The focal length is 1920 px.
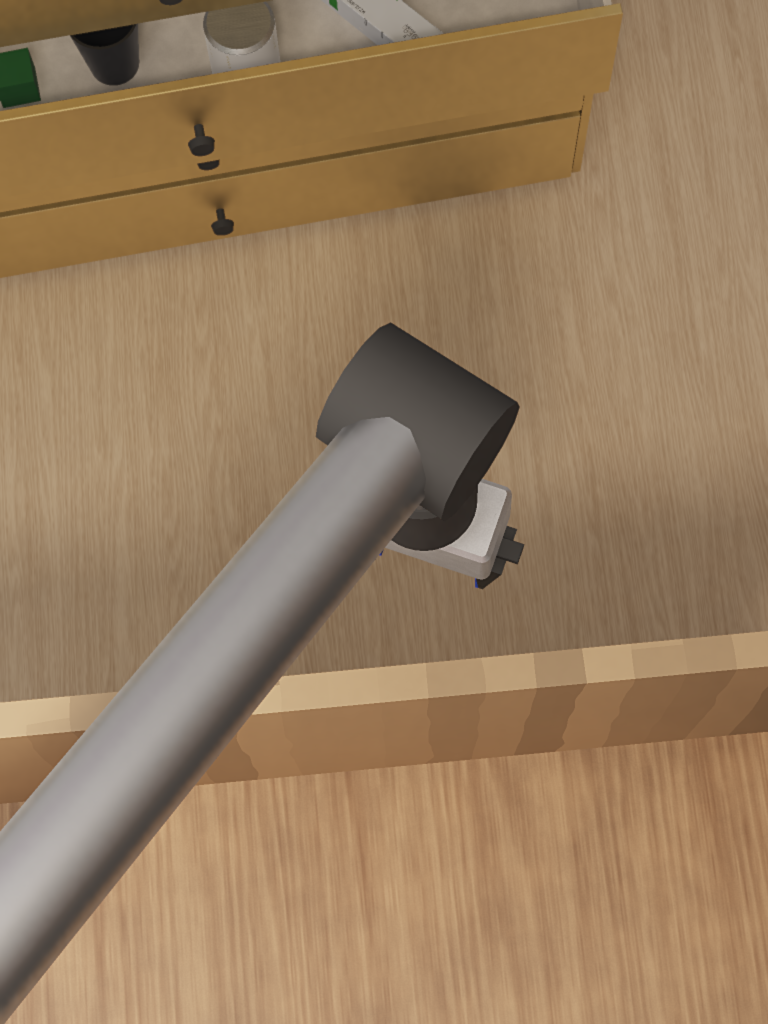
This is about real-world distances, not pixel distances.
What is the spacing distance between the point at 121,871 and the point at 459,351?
5.308 feet

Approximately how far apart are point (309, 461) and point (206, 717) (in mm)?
1517

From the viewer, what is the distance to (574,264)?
2.386m

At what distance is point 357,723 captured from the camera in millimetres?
1116

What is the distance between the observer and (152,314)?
7.796 ft

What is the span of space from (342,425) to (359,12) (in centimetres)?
126.3

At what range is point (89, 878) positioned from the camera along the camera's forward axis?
77.0 cm

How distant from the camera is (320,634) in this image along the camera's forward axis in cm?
225.2

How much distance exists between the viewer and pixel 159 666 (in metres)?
0.814

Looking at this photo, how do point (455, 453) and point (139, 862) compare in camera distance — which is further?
point (139, 862)

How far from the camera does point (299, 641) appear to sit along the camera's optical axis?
841 millimetres

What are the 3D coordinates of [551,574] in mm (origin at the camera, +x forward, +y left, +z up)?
(2268, -198, -74)

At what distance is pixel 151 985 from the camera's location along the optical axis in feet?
4.033

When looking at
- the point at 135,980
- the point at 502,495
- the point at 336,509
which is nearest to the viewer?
the point at 336,509

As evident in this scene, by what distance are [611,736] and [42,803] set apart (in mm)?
538

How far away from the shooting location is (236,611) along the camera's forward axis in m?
0.826

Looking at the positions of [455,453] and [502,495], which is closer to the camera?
[455,453]

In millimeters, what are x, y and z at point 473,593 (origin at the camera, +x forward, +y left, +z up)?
(2263, -105, -96)

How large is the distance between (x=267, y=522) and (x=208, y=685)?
89 mm

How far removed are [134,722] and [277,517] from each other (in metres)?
0.119

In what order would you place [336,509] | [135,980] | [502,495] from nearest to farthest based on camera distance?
[336,509] → [502,495] → [135,980]

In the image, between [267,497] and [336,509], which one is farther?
[267,497]

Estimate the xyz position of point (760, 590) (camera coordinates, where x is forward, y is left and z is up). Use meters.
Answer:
(2.258, -0.443, -0.092)
